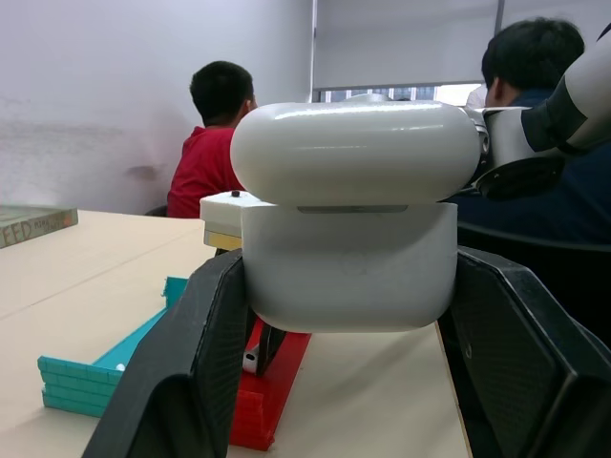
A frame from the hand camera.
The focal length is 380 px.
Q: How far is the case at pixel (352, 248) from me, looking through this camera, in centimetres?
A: 8.3
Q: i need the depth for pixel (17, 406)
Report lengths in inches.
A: 9.8
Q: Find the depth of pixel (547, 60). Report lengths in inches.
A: 30.8
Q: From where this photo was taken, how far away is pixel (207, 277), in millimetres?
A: 81
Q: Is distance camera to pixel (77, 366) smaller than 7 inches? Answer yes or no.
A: no
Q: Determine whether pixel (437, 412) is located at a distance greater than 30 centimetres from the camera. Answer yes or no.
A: no
